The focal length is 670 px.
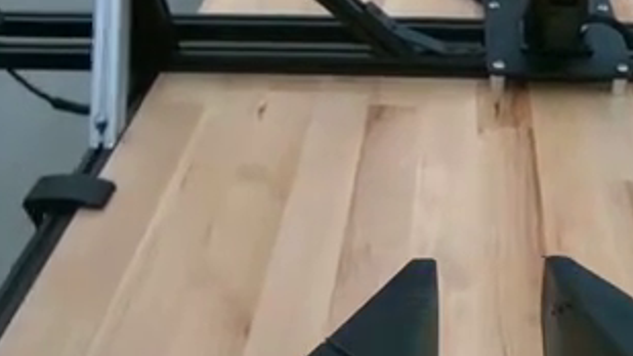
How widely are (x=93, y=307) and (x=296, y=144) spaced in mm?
190

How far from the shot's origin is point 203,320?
0.422m

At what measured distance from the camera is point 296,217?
478 mm

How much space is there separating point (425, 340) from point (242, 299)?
0.364 meters

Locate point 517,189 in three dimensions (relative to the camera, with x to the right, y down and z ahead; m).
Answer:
(0.147, 0.008, 0.472)

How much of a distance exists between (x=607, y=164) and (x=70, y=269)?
0.386m

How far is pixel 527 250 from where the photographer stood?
0.429m

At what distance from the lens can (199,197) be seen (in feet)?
1.663

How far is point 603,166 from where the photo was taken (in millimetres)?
479

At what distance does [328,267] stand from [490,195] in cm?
12.9

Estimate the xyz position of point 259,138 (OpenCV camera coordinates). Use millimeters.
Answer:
(-44, -32, 551)

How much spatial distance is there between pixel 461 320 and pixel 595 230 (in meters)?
0.121

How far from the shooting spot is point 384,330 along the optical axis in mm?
76

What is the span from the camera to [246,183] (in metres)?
0.512

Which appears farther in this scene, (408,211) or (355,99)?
(355,99)

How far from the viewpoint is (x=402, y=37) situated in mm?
574

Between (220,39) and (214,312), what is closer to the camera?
(214,312)

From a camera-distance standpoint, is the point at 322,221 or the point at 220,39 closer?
the point at 322,221

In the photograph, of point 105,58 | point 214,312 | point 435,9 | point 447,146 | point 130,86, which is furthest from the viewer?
point 435,9

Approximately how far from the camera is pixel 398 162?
509 millimetres

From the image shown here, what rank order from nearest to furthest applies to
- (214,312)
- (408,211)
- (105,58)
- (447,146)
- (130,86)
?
(214,312)
(408,211)
(447,146)
(105,58)
(130,86)

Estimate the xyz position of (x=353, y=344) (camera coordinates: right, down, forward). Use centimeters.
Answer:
(0.4, 1.8, 7.3)

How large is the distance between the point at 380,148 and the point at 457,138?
0.063 meters
